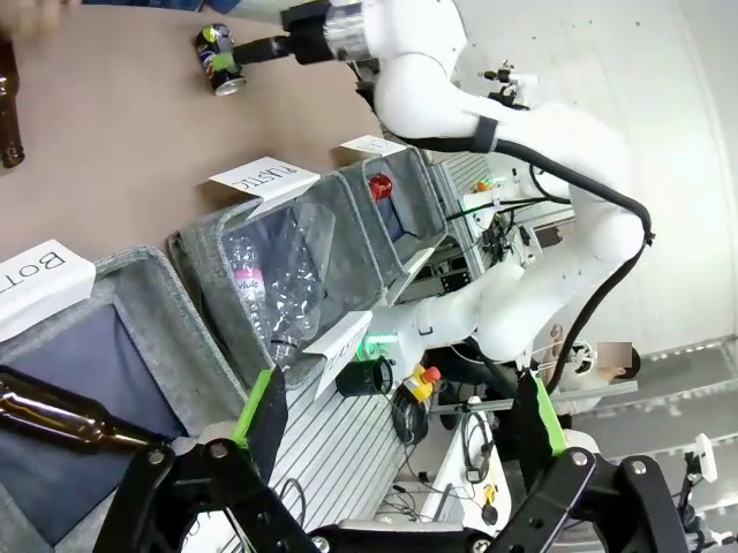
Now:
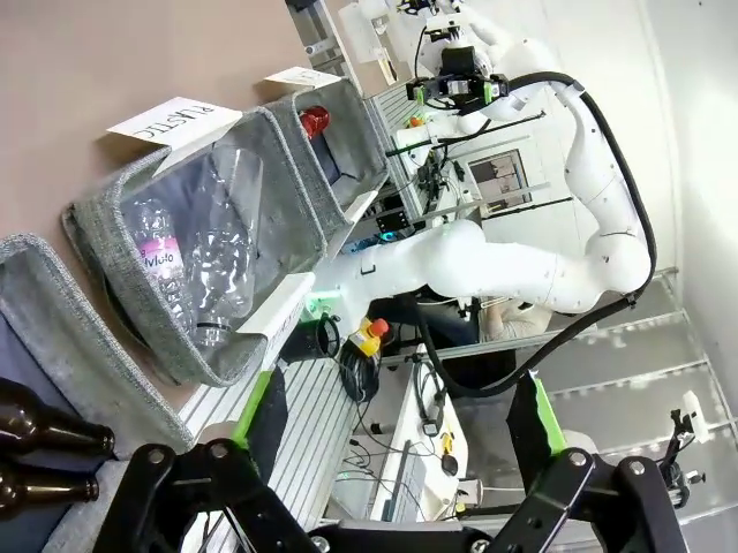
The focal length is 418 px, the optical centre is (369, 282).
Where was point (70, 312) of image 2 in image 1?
[175, 310]
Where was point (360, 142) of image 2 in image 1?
[422, 204]
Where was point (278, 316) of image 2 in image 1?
[338, 342]
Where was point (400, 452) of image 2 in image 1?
[441, 493]
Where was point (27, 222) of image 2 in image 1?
[140, 242]
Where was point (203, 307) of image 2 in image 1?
[276, 329]
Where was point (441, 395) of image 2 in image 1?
[488, 447]
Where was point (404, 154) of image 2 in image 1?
[468, 217]
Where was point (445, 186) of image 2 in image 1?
[510, 249]
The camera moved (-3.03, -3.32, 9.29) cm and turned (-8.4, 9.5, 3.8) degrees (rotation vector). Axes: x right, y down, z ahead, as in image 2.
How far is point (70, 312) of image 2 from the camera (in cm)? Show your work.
Match in image 1: (175, 310)
Lens distortion: too large to triangulate
Depth ≈ 25.1 cm
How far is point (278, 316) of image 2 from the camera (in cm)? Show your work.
Match in image 1: (338, 342)
Lens distortion: small
With the camera's turn undone = (338, 342) rotated by (8.4, -9.5, -3.8) degrees = (270, 285)
Parallax in y = 285 - 316 = -31 px
Pixels from centre = 285 - 282 = 3 px
Depth = (focal length · move down - pixels from centre · move ahead) / parallax = (418 · (-3.32) - 3 · 9.29) / (-31) = (-1387.76 - 27.87) / (-31) = -1415.63 / (-31) = 45.7 cm
